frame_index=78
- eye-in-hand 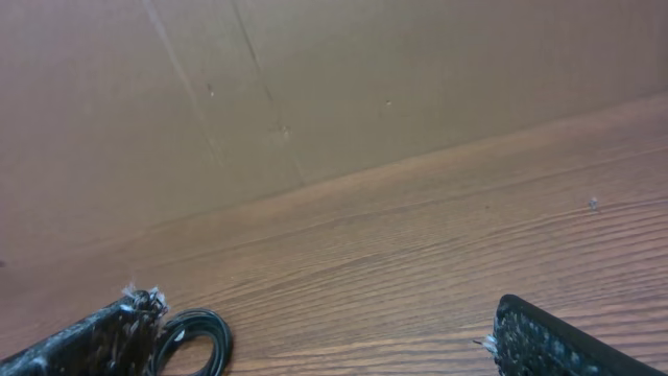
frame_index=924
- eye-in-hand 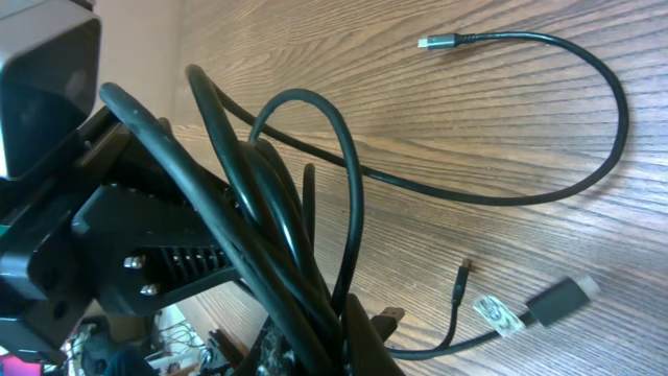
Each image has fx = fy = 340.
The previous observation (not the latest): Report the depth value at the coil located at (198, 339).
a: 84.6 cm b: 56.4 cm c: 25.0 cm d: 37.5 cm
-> d: 37.5 cm
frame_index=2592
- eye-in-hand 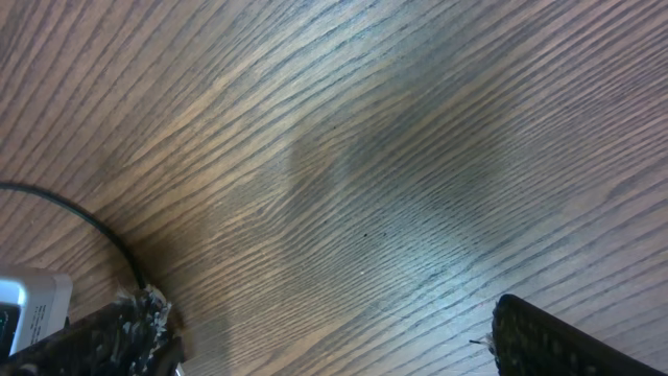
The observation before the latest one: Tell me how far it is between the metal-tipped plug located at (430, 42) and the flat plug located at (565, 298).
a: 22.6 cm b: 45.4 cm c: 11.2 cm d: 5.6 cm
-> a: 22.6 cm
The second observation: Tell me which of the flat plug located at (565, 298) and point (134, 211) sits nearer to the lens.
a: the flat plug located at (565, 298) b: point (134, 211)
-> b: point (134, 211)
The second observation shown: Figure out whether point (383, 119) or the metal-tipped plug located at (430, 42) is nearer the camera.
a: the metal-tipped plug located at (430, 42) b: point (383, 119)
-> a: the metal-tipped plug located at (430, 42)
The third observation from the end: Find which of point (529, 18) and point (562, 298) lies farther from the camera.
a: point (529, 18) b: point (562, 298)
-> a: point (529, 18)
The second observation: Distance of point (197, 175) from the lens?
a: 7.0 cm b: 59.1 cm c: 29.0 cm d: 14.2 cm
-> a: 7.0 cm
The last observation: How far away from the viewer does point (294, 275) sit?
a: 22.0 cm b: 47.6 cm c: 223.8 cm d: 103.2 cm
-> a: 22.0 cm
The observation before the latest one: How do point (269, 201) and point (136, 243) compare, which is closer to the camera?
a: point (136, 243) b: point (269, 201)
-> b: point (269, 201)
